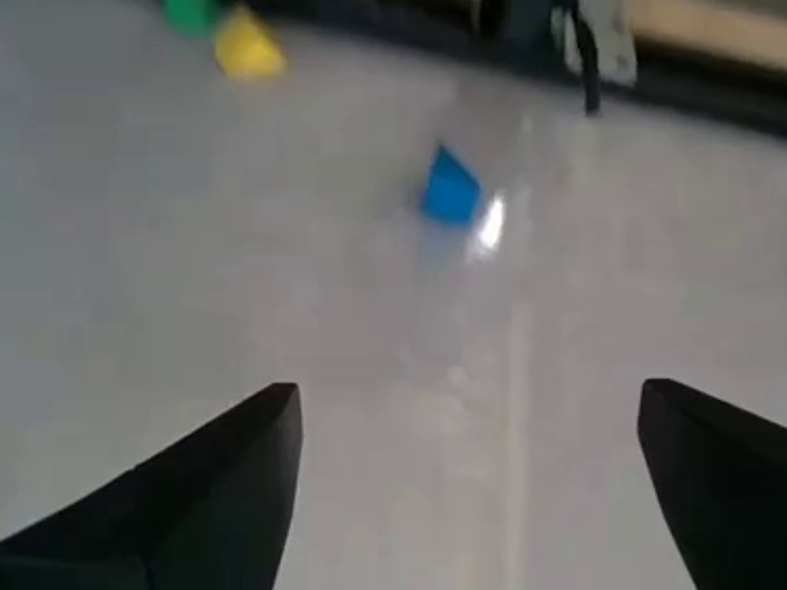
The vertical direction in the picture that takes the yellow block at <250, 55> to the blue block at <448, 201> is down.
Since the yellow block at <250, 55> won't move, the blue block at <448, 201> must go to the left in the image to meet it.
